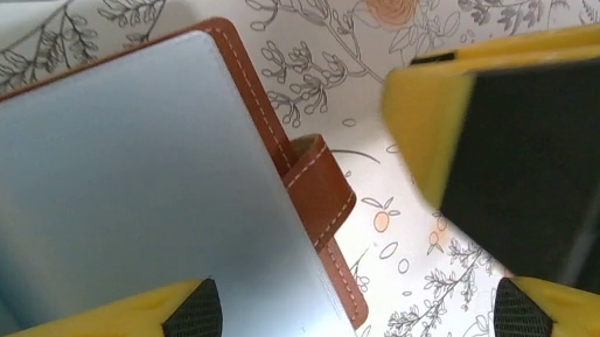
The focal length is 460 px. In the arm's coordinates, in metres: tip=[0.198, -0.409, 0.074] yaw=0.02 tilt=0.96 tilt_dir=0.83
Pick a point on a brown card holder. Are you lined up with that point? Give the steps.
Brown card holder: pixel (320, 194)
Going straight down, the gripper lands at: (278, 286)
Error right in the picture ≈ 0.014 m
Error up in the picture ≈ 0.024 m
Picture right, in the arm's axes = (cos(yaw), sin(yaw)) = (cos(0.02), sin(0.02)) = (1.000, 0.020)
Picture up, in the arm's axes = (-sin(yaw), cos(yaw)) = (-0.020, 1.000)
Move = error right × picture right + error up × picture up = 0.014 × (1.000, 0.020) + 0.024 × (-0.020, 1.000) = (0.014, 0.024) m
Target = tip + move = (0.198, -0.409) + (0.014, 0.024) = (0.212, -0.385) m
Length of the move = √(0.014² + 0.024²) = 0.028 m
Lined up (within 0.02 m)? 0.028 ≥ 0.02, so no
